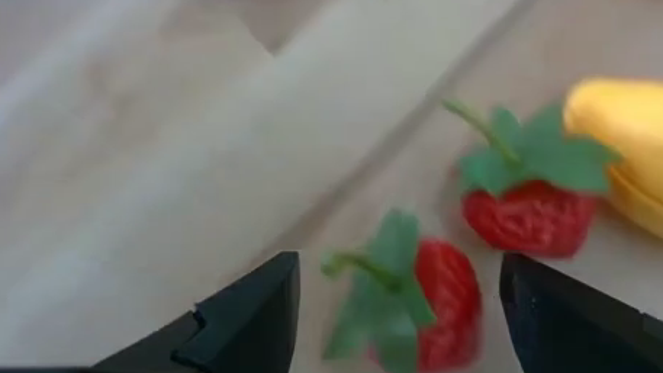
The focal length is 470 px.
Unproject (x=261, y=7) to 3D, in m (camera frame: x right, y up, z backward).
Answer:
(-0.019, 0.050, -0.133)

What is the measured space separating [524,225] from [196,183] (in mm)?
83

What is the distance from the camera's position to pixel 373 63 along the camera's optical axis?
131 mm

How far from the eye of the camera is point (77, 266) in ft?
0.407

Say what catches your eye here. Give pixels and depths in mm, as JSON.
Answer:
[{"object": "strawberry", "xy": [415, 305], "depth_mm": 101}]

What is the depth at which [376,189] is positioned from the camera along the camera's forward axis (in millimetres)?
127

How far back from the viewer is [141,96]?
12.9 cm

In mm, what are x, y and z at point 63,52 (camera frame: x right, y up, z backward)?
(-72, 36, -131)

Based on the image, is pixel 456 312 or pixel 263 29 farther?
pixel 263 29

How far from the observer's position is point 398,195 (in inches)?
4.98

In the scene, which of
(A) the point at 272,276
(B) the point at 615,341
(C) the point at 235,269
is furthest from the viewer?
(C) the point at 235,269

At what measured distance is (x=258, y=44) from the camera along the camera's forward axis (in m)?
0.131

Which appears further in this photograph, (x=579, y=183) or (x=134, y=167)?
(x=134, y=167)

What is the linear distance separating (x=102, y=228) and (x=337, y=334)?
67 millimetres

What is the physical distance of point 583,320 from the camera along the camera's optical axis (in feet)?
0.233

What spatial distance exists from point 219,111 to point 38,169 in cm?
4.9

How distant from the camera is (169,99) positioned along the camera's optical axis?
0.129 metres

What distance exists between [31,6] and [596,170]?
14.9cm
